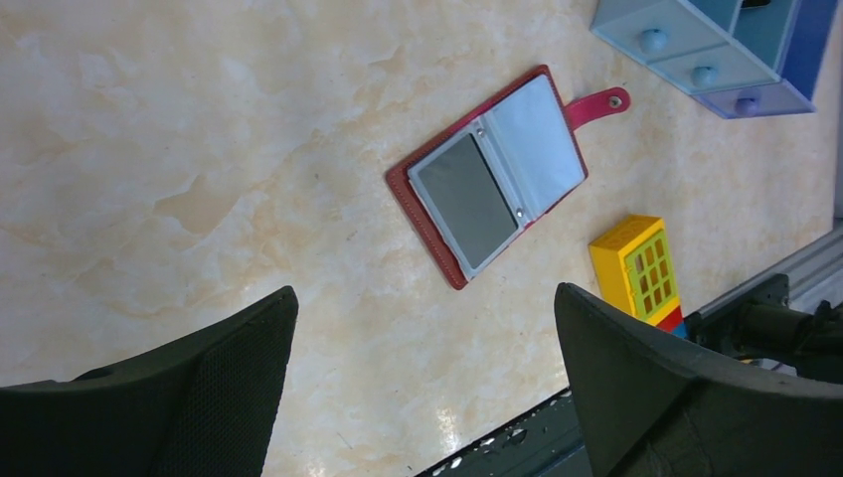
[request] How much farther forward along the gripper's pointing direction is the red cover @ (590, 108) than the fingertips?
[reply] 22.7 centimeters.
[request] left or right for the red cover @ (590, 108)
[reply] Right.
